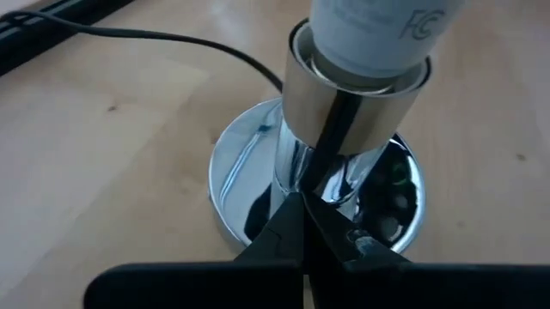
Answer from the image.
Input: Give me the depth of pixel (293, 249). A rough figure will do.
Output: Around 6 cm
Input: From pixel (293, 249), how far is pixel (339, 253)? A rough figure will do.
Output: Around 1 cm
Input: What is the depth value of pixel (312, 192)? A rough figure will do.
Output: Around 10 cm
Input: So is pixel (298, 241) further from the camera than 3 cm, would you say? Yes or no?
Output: Yes
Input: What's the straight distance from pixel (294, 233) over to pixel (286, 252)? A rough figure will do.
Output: Around 1 cm
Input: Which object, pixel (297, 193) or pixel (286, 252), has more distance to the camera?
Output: Pixel (297, 193)
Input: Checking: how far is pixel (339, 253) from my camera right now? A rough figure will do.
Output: Around 6 cm
